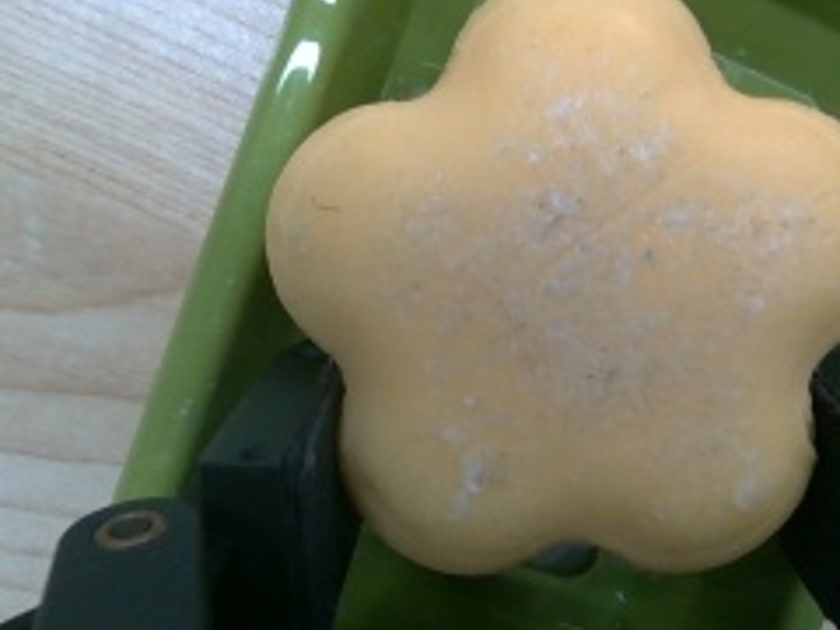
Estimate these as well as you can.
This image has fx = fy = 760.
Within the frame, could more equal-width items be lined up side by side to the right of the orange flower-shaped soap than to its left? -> no
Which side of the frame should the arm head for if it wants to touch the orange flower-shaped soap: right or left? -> right
